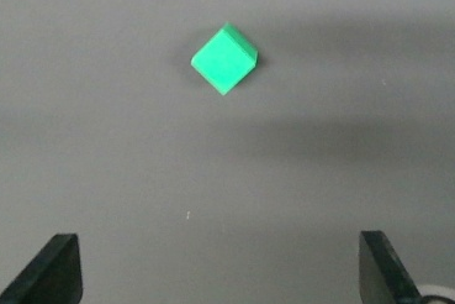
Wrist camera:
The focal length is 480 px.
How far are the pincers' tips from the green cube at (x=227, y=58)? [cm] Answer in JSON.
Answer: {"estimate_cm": 20.5}
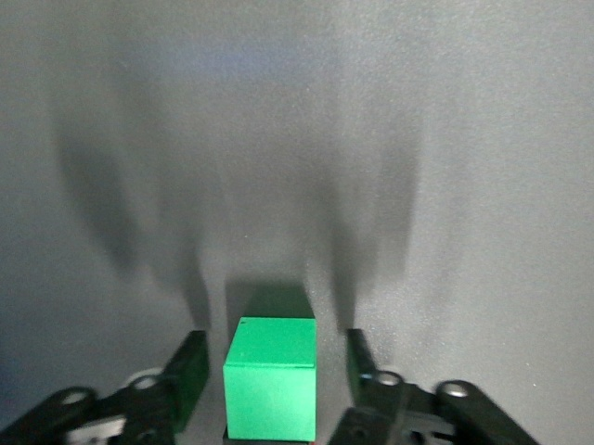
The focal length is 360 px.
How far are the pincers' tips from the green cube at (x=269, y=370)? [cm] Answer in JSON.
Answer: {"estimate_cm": 3.5}
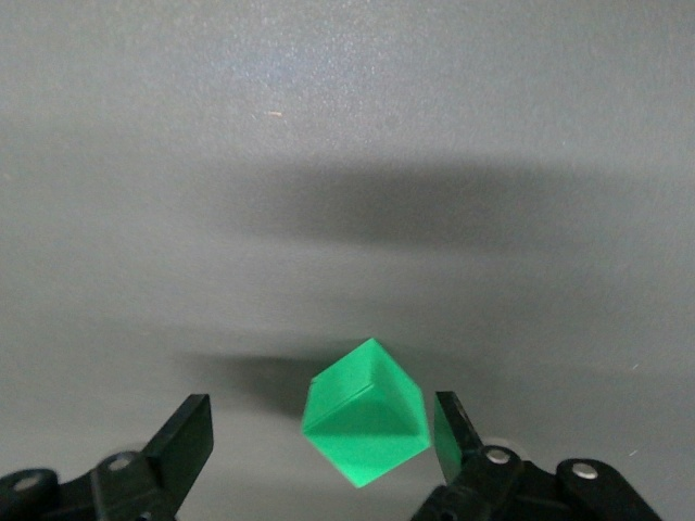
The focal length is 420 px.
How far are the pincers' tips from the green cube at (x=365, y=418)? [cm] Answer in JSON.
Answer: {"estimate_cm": 2.4}
